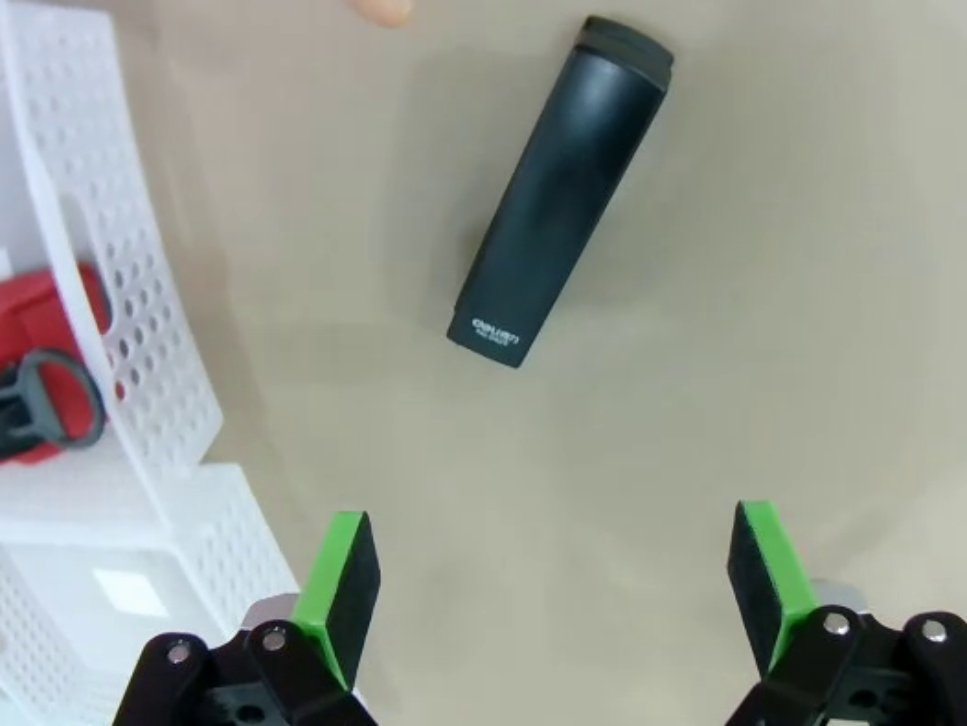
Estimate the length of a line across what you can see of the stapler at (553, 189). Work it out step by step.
Actual size ~ 2.8 cm
Edge pixels: (514, 171), (601, 213)
Size in the image = sqrt((601 - 514)**2 + (213 - 171)**2) = 97 px
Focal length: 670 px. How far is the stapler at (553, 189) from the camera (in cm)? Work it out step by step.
Depth = focal length * actual size / size in the image = 670 * 2.8 / 97 = 19.3 cm
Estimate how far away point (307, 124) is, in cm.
23.0
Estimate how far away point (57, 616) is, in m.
0.375
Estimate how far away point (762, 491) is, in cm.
28.0
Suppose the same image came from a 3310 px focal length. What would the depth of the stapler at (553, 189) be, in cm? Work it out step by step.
Depth = focal length * actual size / size in the image = 3310 * 2.8 / 97 = 95.5 cm
